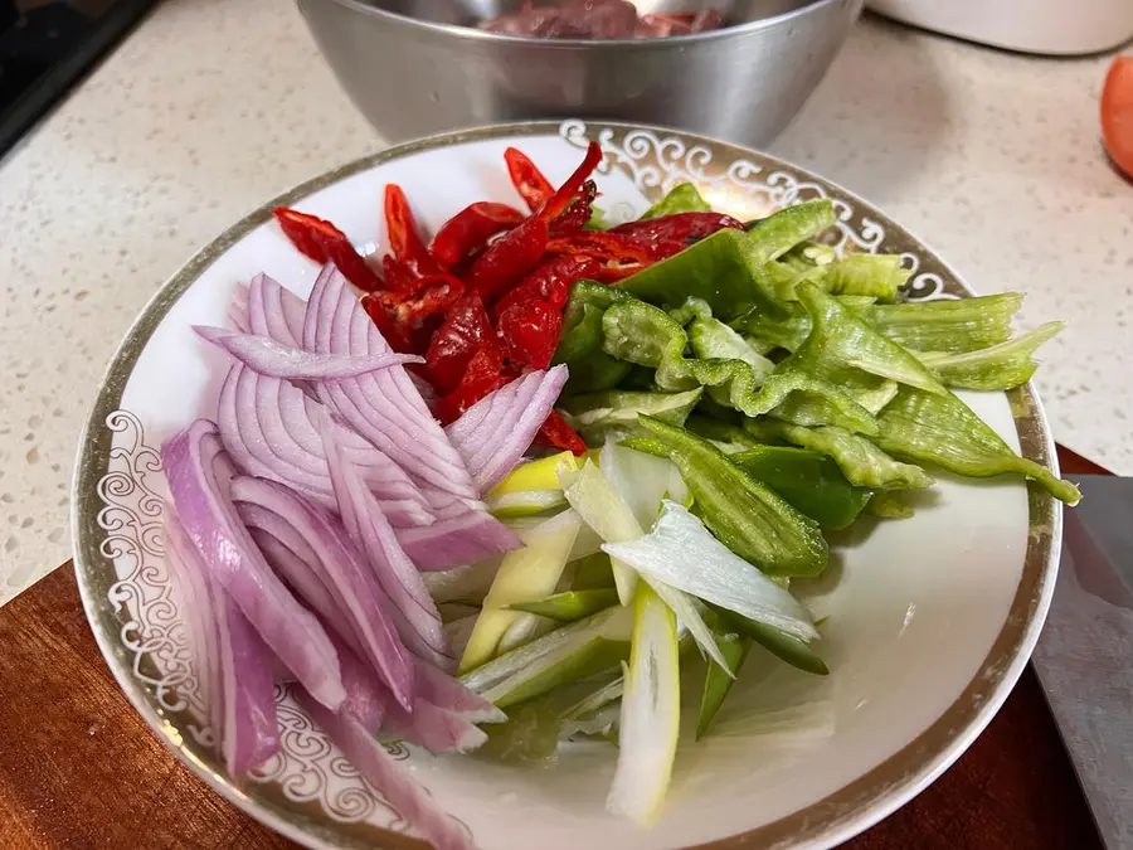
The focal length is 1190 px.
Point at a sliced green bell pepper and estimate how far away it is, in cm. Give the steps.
Pixel: (958, 442)
Edges: (885, 409), (1079, 493)
Span in pixels = √((1079 - 885)² + (493 - 409)²) = 211 px
True span ≈ 4.7 cm
Distance = focal length · true span / span in pixels = 1190 · 4.7 / 211 = 26.5 cm
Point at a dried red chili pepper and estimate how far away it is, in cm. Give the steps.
Pixel: (526, 237)
Edges: (479, 294), (601, 149)
Span in pixels = √((601 - 479)² + (294 - 149)²) = 189 px
True span ≈ 4.7 cm
Distance = focal length · true span / span in pixels = 1190 · 4.7 / 189 = 29.6 cm
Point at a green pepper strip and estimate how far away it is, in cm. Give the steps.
Pixel: (905, 323)
Edges: (732, 325), (1008, 320)
Span in pixels = √((1008 - 732)² + (325 - 320)²) = 276 px
True span ≈ 6.7 cm
Distance = focal length · true span / span in pixels = 1190 · 6.7 / 276 = 28.9 cm
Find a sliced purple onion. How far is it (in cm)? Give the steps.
Pixel: (244, 561)
Edges: (171, 437), (332, 707)
Span in pixels = √((332 - 171)² + (707 - 437)²) = 314 px
True span ≈ 6.2 cm
Distance = focal length · true span / span in pixels = 1190 · 6.2 / 314 = 23.5 cm
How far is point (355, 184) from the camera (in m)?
0.321
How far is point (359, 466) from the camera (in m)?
0.257
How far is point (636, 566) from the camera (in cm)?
23.6
